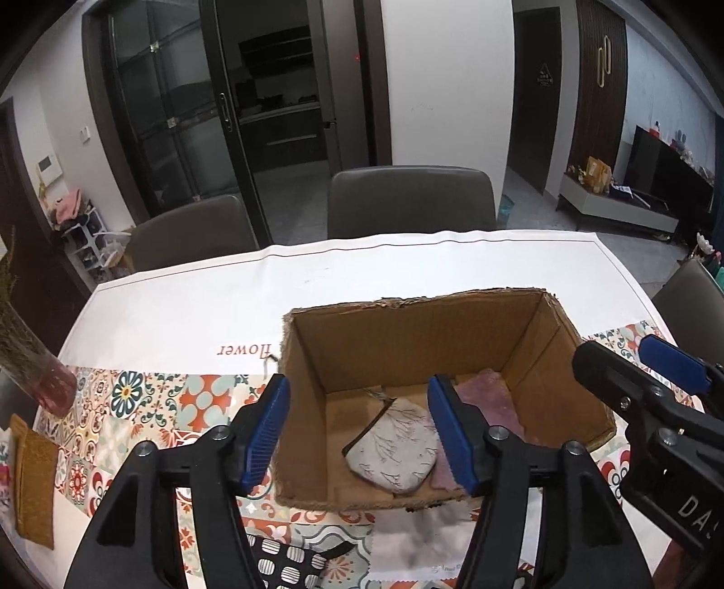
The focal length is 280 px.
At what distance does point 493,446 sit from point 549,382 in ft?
0.691

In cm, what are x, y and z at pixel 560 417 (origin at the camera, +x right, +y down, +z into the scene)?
(18.7, 10.1, 19.3)

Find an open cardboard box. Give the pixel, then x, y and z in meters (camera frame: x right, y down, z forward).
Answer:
(421, 326), at (0.055, 0.016, 0.239)

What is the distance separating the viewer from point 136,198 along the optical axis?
1.227 meters

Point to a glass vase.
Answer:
[39, 367]

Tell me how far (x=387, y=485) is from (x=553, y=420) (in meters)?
0.172

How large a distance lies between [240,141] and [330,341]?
4.512 feet

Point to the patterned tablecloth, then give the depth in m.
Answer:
[150,399], 0.336 m

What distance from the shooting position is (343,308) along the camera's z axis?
8.70 inches

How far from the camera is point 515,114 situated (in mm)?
2318

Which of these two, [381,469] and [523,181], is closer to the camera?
[381,469]

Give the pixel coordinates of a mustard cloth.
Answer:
[34, 490]

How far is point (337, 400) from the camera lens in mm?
317

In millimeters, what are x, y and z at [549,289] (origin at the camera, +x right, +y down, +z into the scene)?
(347, -35, 420)

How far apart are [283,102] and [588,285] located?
356.5 cm

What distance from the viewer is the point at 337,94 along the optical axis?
109.7cm

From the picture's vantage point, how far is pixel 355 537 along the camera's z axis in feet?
0.705

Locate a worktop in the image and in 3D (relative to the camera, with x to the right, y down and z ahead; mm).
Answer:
[407,272], at (85, -62, 477)

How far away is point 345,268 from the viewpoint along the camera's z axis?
0.498 metres

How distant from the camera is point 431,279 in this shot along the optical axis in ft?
1.506

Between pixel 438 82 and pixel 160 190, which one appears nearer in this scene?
pixel 438 82

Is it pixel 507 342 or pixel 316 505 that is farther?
pixel 507 342
